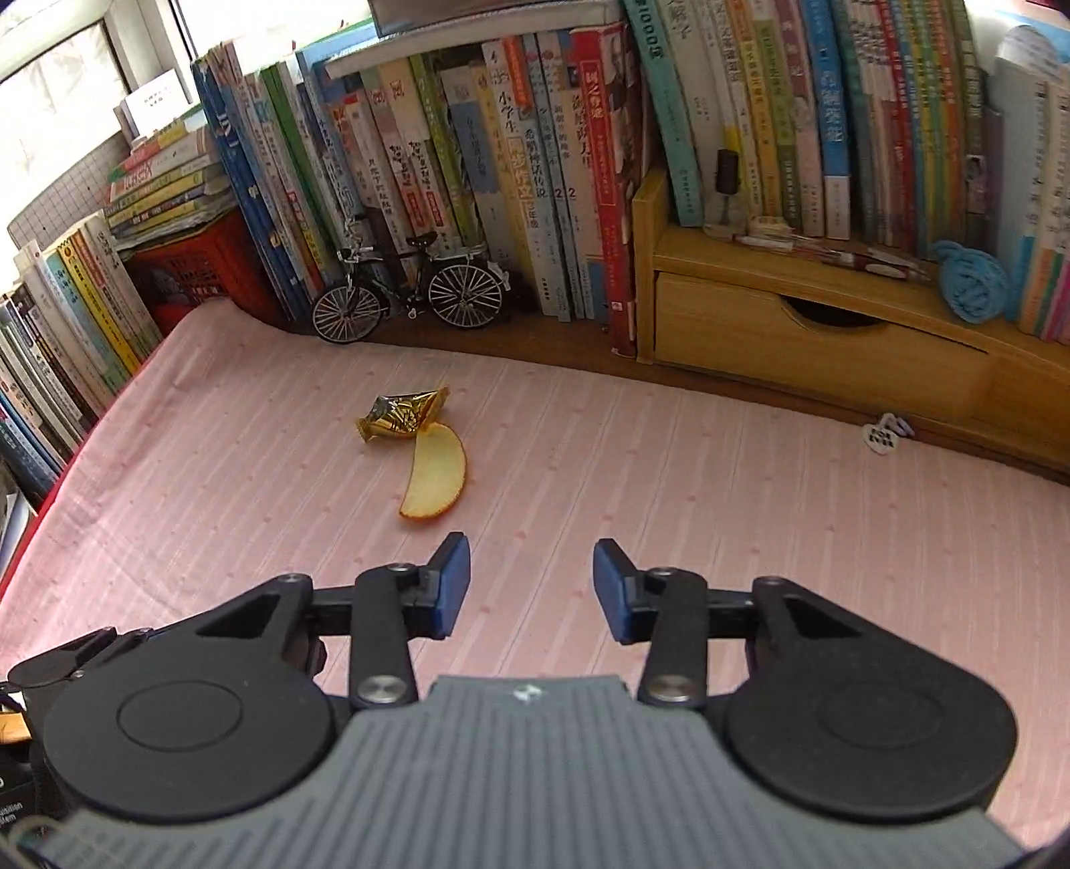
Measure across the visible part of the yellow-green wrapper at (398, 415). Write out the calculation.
Physical size ≈ 5.9 cm
Edges: (356, 423), (440, 409)
Apparent size = √((440 − 356)² + (423 − 409)²) = 85 px
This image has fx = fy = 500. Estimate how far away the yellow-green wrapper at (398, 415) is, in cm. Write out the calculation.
Distance from the camera = focal length × physical size / apparent size = 500 × 5.9 / 85 = 34.7 cm
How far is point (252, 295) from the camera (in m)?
0.440
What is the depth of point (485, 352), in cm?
39.6
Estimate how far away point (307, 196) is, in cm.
37.0
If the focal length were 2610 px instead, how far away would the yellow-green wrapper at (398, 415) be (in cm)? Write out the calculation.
Distance from the camera = focal length × physical size / apparent size = 2610 × 5.9 / 85 = 181.2 cm
